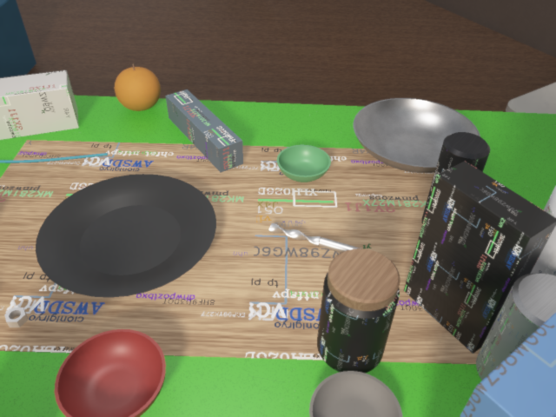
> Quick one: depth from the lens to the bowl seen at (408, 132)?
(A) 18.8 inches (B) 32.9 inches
(B)
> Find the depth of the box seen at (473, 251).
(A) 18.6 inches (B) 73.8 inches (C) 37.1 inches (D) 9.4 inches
(A)
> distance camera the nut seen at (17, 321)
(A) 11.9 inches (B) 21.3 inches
(B)
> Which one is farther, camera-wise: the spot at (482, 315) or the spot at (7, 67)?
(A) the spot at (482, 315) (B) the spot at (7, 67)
(B)
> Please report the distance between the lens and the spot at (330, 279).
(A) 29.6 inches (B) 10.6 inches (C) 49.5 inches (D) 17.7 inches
(D)
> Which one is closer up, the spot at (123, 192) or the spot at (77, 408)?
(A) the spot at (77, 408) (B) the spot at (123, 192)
(A)
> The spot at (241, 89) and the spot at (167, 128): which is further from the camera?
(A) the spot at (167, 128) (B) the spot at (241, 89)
(B)
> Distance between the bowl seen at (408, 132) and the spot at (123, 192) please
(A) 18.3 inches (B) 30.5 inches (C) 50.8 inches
(A)
